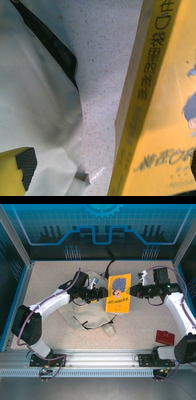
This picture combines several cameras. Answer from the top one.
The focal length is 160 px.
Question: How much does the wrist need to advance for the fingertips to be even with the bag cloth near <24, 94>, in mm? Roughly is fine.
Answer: About 70 mm

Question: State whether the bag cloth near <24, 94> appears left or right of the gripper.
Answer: Left

